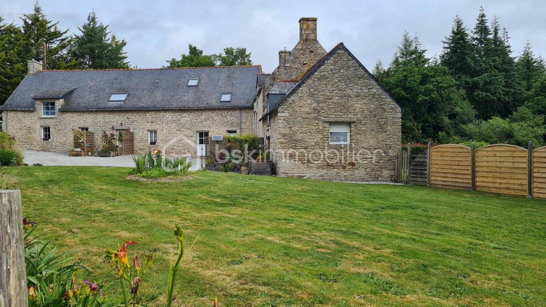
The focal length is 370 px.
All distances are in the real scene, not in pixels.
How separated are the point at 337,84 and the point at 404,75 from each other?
601 inches

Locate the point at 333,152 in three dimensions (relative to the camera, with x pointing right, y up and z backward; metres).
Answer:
(2.64, 0.06, -16.23)

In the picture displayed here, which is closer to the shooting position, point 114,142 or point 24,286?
point 24,286

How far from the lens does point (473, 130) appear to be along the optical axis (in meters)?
25.6

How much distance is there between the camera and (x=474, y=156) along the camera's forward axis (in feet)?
43.3

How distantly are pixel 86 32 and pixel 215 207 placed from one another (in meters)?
43.8

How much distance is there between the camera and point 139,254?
4.70m

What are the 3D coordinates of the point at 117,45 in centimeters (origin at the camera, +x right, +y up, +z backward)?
(-1934, 1344, -4600)

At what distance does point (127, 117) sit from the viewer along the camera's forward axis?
2597 cm

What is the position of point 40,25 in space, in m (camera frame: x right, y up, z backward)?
(-25.54, 14.03, -40.69)

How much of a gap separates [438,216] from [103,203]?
7.38 meters

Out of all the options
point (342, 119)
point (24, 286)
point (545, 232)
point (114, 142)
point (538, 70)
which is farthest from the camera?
point (538, 70)

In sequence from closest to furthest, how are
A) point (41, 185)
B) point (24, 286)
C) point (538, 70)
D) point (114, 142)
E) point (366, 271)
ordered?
point (24, 286), point (366, 271), point (41, 185), point (114, 142), point (538, 70)

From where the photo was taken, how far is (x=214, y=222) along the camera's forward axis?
672 centimetres

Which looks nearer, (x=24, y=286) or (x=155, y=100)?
(x=24, y=286)

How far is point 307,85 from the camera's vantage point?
52.2 feet

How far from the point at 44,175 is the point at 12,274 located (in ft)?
38.5

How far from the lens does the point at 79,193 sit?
903 centimetres

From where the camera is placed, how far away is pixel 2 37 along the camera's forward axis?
129ft

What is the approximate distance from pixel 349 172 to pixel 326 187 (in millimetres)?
4298

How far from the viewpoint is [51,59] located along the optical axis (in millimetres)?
40094

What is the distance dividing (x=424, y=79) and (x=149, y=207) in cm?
2691

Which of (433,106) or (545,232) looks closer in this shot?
(545,232)
